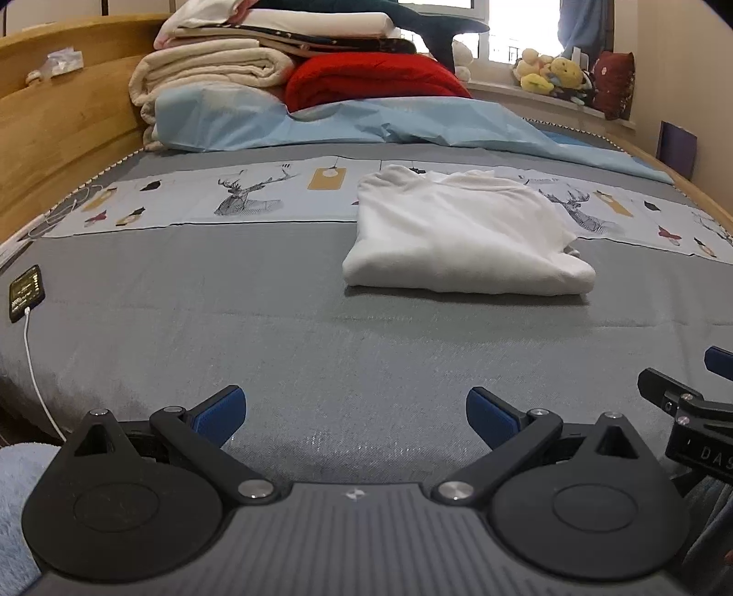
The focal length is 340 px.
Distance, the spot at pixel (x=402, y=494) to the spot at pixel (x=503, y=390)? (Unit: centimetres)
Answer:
approx. 22.2 cm
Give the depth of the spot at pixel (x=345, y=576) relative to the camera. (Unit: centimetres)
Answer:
approx. 4.0 cm
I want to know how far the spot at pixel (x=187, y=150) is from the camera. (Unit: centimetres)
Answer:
approx. 89.5 cm
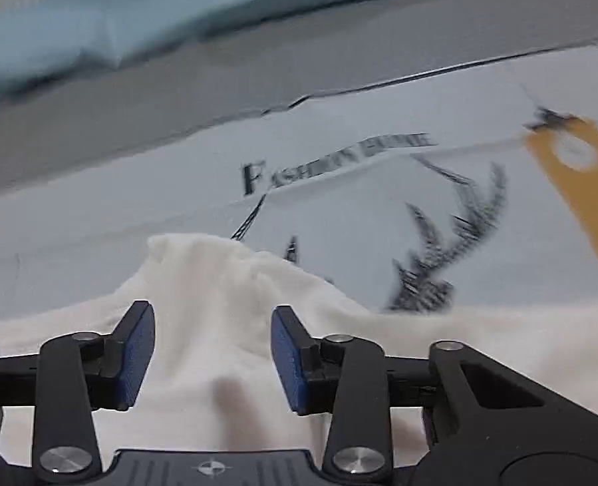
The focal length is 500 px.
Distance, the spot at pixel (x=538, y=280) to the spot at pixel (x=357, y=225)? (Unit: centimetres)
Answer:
approx. 10.4 cm
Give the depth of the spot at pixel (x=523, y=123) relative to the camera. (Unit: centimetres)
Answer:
approx. 30.2 cm
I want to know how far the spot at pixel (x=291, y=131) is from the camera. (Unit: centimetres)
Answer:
approx. 34.1 cm
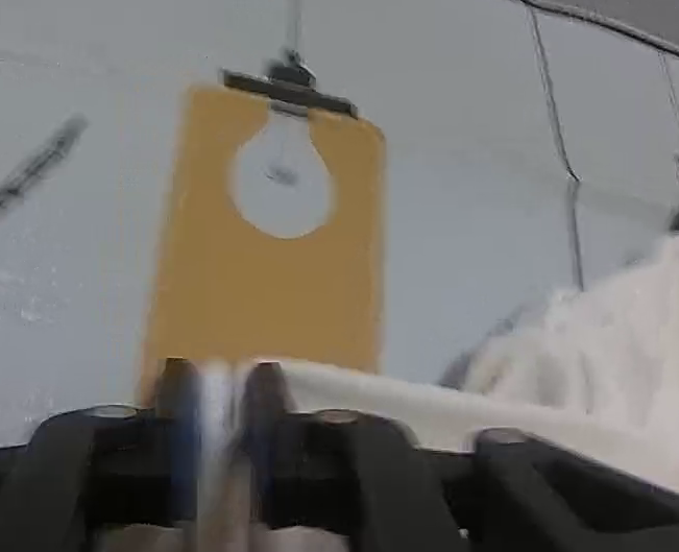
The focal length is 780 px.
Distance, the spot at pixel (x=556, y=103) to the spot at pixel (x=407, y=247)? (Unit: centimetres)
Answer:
approx. 9.1 cm
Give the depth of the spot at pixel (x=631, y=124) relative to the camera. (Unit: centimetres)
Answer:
approx. 27.2 cm
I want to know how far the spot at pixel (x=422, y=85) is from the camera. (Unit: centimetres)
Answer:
approx. 24.0 cm
